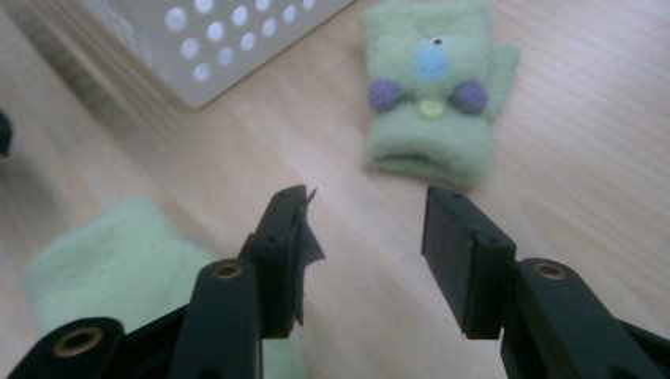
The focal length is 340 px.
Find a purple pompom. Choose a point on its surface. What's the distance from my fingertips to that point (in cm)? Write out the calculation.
Where the fingertips would meet: pixel (361, 209), depth: about 11.2 cm
Purple pompom: pixel (384, 95), depth: about 16.5 cm
Ahead = object depth - fingertip depth = 16.5 - 11.2 = 5.3 cm
Right of the fingertips: about 1.5 cm
Down from the fingertips: about -5.2 cm
Distance = sqrt(ahead^2 + right^2 + down^2) = sqrt(5.3^2 + 1.5^2 + (-5.2)^2) = 7.6 cm
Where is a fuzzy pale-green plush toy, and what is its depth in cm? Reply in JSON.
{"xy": [440, 73], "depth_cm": 16.5}
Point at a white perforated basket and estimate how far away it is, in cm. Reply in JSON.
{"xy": [201, 41], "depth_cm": 16.2}
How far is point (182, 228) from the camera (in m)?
0.162
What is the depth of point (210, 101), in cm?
19.5
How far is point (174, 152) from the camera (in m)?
0.181
